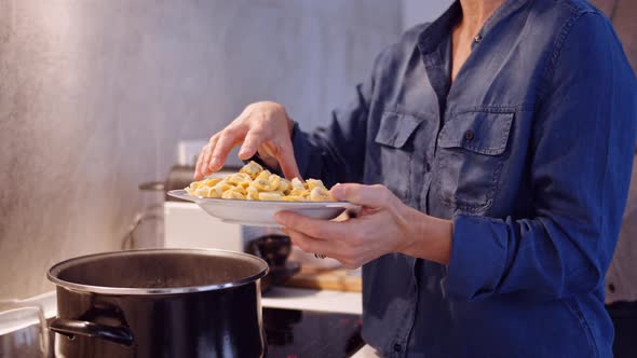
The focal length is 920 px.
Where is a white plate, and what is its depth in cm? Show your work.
Location: (261, 209)
Edges: (168, 194), (356, 207)
Size in pixels = √((356 − 168)² + (207 − 194)²) = 188 px
Actual size ≈ 21.9 cm
Distance = focal length × actual size / size in pixels = 920 × 21.9 / 188 = 107.2 cm
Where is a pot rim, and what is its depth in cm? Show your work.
Location: (152, 291)
Edges: (46, 276), (269, 267)
Size in pixels = √((269 − 46)² + (276 − 267)²) = 223 px
Actual size ≈ 27.1 cm
Distance = focal length × actual size / size in pixels = 920 × 27.1 / 223 = 111.8 cm
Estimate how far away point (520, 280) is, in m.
1.15
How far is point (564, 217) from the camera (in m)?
1.15
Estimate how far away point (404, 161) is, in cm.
137.0
